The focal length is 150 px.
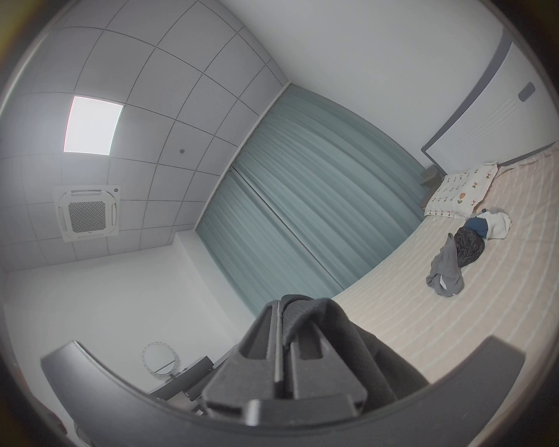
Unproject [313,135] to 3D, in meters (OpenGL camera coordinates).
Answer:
(0.453, 1.153, -1.781)

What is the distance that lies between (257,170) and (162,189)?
1468 mm

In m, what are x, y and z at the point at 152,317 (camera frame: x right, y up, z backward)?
(-1.926, -1.429, -1.647)

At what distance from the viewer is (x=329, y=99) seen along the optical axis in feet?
5.31

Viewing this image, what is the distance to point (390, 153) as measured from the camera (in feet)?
4.52

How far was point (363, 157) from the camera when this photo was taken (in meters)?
1.52

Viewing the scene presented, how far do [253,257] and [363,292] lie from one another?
1.68m

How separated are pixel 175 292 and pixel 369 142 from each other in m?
3.67

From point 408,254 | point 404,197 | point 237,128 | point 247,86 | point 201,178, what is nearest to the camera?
point 408,254

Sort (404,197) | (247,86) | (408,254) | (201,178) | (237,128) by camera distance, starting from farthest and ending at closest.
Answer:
(201,178) → (237,128) → (247,86) → (404,197) → (408,254)

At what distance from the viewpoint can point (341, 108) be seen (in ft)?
5.15

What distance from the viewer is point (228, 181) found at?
8.239 ft

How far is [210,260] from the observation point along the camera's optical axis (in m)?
2.79

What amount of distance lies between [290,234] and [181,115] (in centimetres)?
201.9

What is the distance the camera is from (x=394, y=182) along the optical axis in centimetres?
139.3

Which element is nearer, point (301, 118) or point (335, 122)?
point (335, 122)

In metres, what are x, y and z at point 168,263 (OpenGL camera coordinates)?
(-2.137, -0.769, -2.476)

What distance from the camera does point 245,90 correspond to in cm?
157.1

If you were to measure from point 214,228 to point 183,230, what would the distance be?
2.473ft

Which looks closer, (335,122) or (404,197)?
(404,197)

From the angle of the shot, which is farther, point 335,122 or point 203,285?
point 203,285

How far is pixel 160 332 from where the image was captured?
1.56 metres

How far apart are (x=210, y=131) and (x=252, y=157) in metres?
0.75
